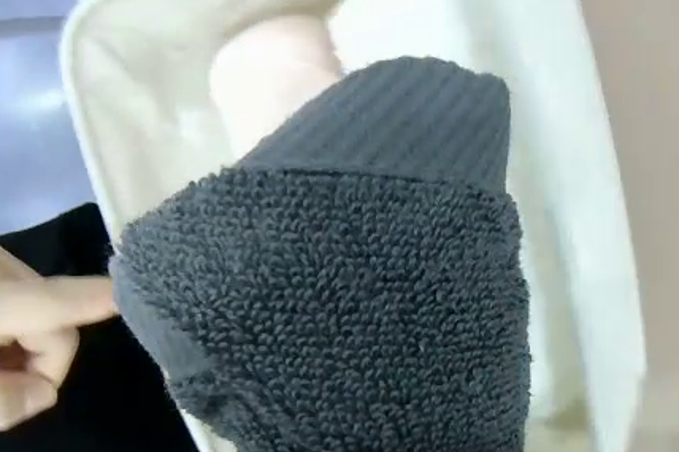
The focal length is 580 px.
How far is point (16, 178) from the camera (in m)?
1.81
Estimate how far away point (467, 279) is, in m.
0.09
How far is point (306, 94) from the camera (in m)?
0.26
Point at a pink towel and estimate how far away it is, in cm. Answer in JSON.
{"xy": [273, 56], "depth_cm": 26.2}
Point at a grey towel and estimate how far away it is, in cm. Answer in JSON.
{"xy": [345, 365], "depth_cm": 9.0}
